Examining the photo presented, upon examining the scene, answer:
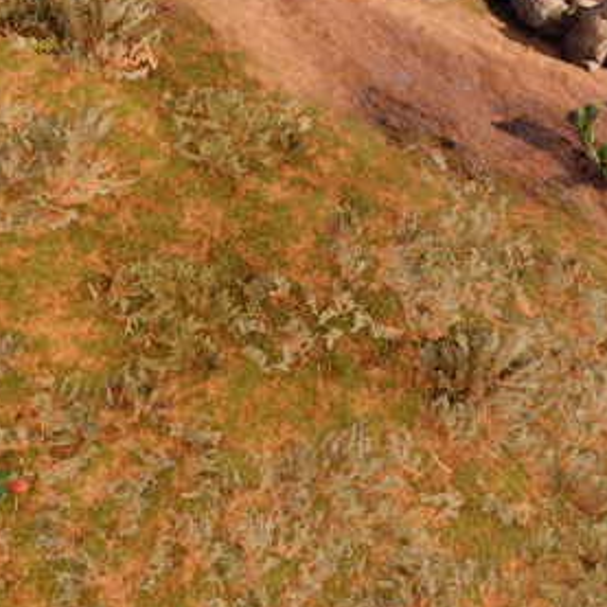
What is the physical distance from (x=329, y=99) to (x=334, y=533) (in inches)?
105

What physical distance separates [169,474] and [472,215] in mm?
2306

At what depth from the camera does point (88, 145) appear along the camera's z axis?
3.29m

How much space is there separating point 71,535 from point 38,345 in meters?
0.76

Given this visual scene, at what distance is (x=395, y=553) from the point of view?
274cm

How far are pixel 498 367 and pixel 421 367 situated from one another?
0.37 m

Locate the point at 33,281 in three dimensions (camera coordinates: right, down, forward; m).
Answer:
(-1.16, -0.10, 2.97)

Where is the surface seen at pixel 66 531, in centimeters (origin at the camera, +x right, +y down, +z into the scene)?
(-86, 81, 257)

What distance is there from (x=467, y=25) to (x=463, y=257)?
364 centimetres

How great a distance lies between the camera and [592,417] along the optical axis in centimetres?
357

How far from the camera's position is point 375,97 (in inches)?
181

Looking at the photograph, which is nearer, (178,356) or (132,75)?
(178,356)

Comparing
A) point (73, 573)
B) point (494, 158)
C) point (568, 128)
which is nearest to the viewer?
point (73, 573)

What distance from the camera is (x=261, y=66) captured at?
13.9 feet

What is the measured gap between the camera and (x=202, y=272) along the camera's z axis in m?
3.15

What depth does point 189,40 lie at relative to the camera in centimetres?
409

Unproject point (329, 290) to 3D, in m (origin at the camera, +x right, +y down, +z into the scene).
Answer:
(0.12, -0.07, 3.42)

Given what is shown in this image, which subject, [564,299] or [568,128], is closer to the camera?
[564,299]

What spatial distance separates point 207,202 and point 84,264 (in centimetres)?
70

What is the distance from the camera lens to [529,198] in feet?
15.0

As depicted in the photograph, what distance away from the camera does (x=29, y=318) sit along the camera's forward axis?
9.52ft

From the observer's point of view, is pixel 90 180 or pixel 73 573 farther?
pixel 90 180

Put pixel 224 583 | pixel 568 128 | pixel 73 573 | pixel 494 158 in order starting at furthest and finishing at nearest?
pixel 568 128, pixel 494 158, pixel 224 583, pixel 73 573
